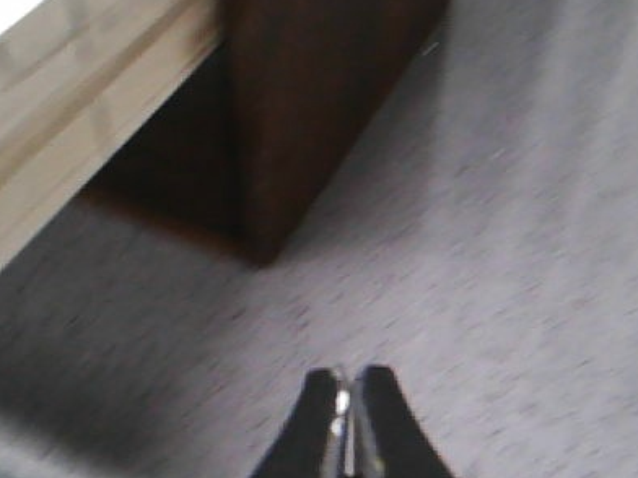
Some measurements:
What's the depth to the surface at (214, 132) in mm? A rough figure will do.
Answer: about 311 millimeters
Tell me: the surface at (422, 46) or the surface at (254, 246), which is nearer the camera?
Answer: the surface at (254, 246)
is the surface at (528, 451) more distant from the lens than the surface at (612, 293)
Answer: no
Does the surface at (253, 254) lie beyond 200 millimeters of the camera?
Answer: yes
Please report the distance between the lens and the surface at (490, 140). [mm] A rough figure will do.
Answer: about 419 millimeters
How distant is the surface at (254, 246) from the surface at (422, 46) in mm? A rough figure will do.
Answer: about 196 millimeters
how far is the surface at (214, 132) from the surface at (528, 451) in real life
[mm] A rough figure will do.
Answer: about 171 millimeters
